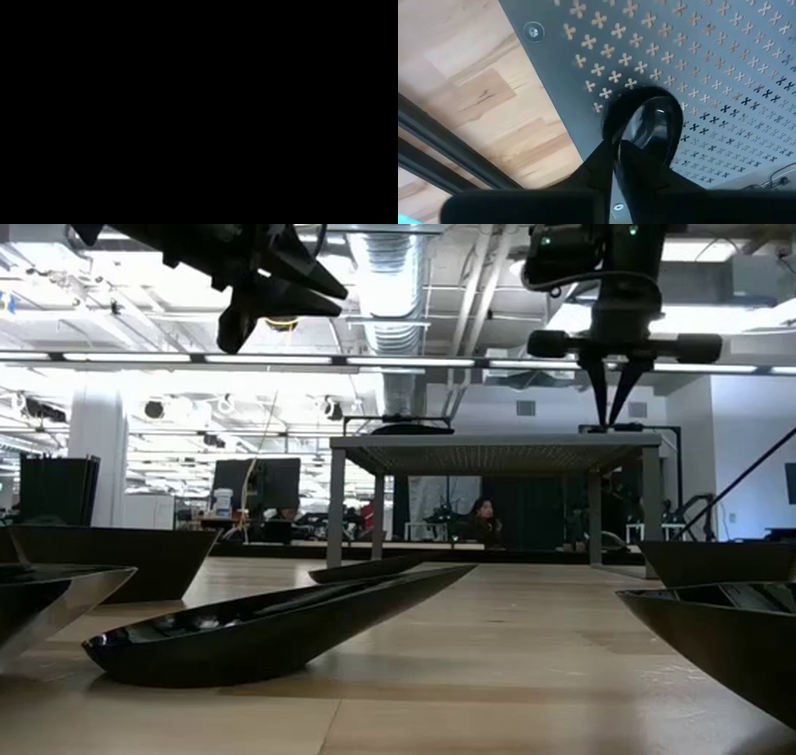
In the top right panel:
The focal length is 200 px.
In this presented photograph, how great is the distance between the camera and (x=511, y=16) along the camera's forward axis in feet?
0.30

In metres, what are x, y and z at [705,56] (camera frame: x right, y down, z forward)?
(0.067, -0.035, 0.125)

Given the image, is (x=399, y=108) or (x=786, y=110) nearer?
(x=786, y=110)

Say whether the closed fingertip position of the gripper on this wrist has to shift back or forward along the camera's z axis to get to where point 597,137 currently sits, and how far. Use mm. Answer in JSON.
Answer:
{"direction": "forward", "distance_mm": 32}

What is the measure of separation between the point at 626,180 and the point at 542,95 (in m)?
0.21

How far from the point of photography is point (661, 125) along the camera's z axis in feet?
0.42

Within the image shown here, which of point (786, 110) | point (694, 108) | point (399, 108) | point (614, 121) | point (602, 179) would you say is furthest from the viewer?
point (399, 108)

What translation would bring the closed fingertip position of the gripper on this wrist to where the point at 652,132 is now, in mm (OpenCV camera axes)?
(24, -6, 20)

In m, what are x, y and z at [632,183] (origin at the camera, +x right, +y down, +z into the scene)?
(0.014, 0.028, 0.082)

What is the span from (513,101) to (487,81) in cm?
4.0

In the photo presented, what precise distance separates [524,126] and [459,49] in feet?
0.41

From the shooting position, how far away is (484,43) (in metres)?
0.22

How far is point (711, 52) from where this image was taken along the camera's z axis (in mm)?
124

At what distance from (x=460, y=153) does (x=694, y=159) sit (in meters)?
0.29

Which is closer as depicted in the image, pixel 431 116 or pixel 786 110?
pixel 786 110

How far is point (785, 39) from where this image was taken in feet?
0.42

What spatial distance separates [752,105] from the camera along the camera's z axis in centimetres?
15.7

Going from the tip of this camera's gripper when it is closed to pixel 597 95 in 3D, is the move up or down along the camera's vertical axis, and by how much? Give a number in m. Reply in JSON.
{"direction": "up", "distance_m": 0.029}

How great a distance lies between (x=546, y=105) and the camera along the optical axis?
11.01 inches

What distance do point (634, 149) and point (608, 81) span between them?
0.04m

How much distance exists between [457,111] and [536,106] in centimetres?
9.7

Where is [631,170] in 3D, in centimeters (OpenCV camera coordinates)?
(1.3, 2.3, 8.3)

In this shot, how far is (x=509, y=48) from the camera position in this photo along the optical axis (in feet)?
0.74

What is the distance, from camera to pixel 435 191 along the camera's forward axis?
326 millimetres

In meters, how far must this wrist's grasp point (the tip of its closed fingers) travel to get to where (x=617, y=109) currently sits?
0.03

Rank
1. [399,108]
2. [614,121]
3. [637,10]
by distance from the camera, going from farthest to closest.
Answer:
[399,108], [614,121], [637,10]

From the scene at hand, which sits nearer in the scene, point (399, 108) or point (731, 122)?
point (731, 122)
